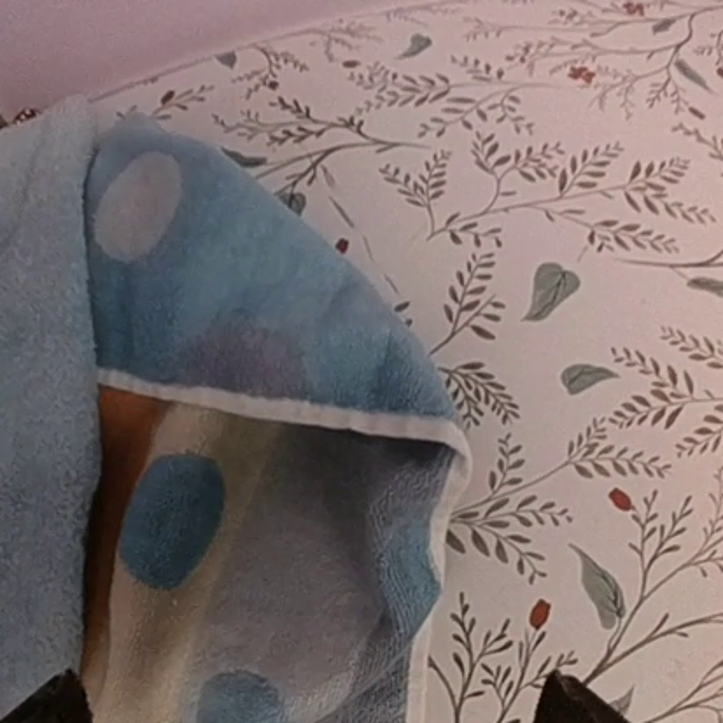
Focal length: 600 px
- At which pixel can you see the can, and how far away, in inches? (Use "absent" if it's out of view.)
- absent
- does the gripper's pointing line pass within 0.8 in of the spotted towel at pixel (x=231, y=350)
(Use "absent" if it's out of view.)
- No.
